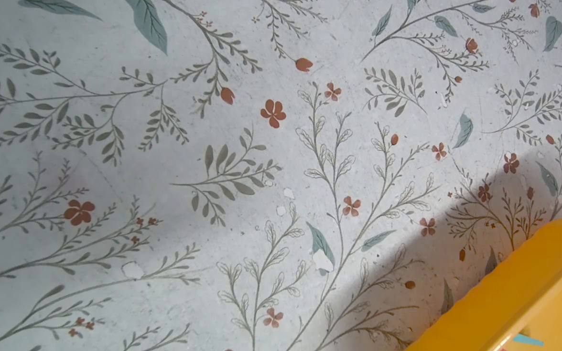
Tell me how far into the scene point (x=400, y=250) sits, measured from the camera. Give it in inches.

Maybe 8.9 inches.

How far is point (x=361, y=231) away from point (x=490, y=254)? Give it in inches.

It comes to 4.5 inches.

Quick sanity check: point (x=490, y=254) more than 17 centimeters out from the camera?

Yes.

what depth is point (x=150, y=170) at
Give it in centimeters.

Somewhere near 20.3 centimeters.

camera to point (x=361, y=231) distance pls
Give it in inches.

It's roughly 8.8 inches from the lens.

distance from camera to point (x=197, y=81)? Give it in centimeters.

I'd say 21.7 centimeters.

